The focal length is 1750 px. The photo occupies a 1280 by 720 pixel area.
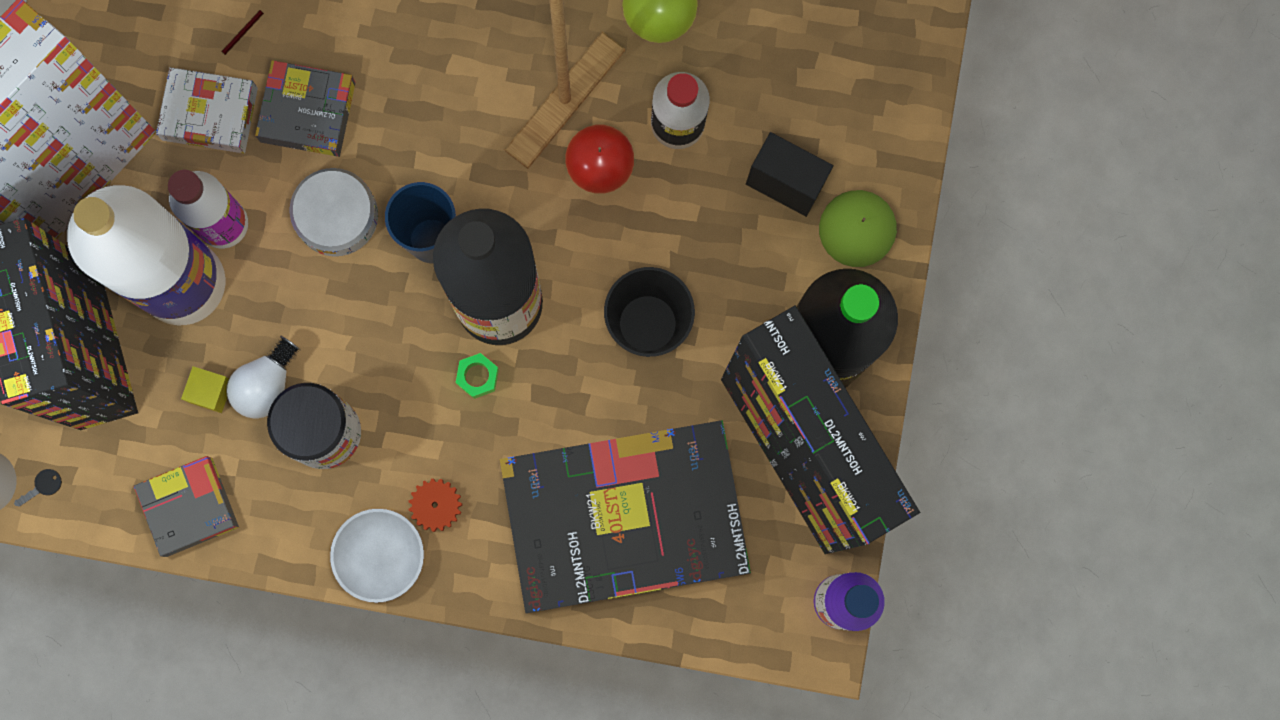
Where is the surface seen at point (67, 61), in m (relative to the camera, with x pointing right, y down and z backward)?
(-0.498, -0.260, -1.520)

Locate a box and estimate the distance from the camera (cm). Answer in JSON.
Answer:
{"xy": [815, 435], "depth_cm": 146.1}

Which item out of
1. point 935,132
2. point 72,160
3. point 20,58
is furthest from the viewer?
point 935,132

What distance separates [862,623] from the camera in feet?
5.292

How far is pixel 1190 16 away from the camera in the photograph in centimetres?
262.8

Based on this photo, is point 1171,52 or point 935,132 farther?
point 1171,52

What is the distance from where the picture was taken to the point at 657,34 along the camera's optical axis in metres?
1.761

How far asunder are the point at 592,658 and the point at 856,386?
86.8cm

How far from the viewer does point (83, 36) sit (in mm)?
1800

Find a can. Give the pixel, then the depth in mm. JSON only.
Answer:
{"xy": [334, 212], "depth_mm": 1743}

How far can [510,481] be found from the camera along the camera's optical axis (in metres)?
1.717

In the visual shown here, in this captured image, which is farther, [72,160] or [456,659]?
[456,659]

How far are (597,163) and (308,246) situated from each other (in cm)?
30.6

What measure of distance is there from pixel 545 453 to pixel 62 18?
2.216 ft

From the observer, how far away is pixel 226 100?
5.791 feet

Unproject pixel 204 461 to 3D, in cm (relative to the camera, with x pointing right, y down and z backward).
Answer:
(-42.7, 10.0, -171.4)

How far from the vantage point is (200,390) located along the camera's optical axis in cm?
171.7

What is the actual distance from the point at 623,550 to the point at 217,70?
646 millimetres

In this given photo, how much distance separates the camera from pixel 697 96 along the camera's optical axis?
1.694 meters
